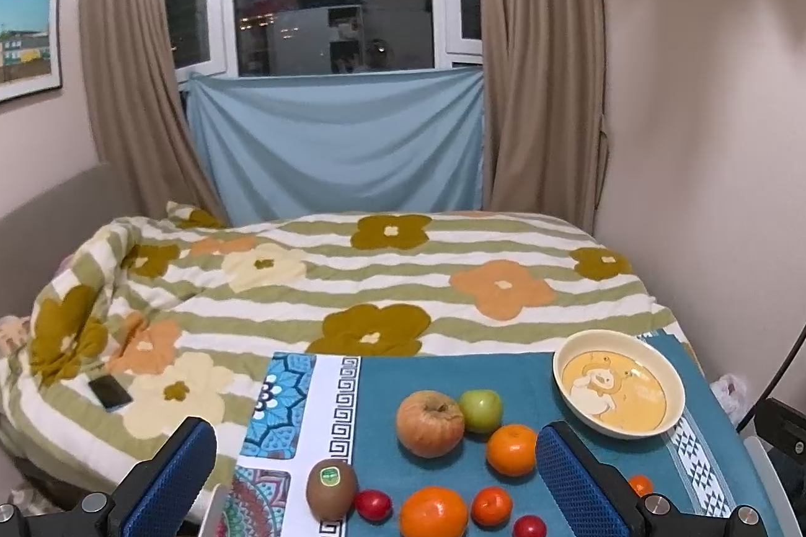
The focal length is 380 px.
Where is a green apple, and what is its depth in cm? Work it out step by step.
Location: (481, 407)
Edges: (480, 389), (480, 433)
Apparent size = 433 - 389 = 44 px
Physical size ≈ 4.8 cm
Distance from the camera = focal length × physical size / apparent size = 380 × 4.8 / 44 = 41.5 cm
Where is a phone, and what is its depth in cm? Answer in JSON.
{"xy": [113, 396], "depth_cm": 70.4}
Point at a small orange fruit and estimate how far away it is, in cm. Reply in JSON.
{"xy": [433, 516], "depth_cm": 28.9}
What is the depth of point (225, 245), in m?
1.230
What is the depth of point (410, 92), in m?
1.411
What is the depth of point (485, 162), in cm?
149.8
